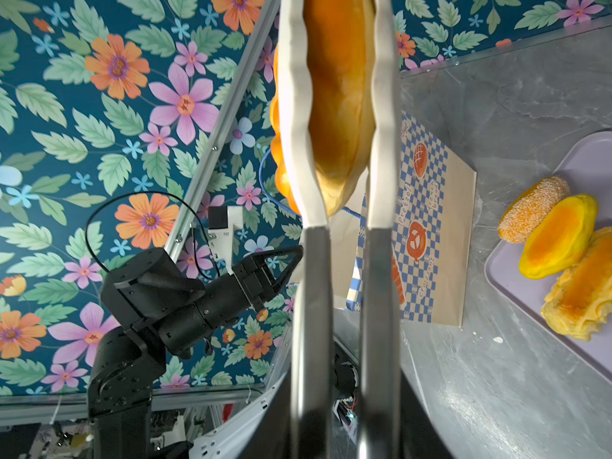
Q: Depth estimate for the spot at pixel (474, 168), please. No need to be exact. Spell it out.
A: Four hundred seventy-five millimetres.
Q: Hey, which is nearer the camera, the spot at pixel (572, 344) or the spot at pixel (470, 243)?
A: The spot at pixel (572, 344).
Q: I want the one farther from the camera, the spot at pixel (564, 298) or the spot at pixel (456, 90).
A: The spot at pixel (456, 90).
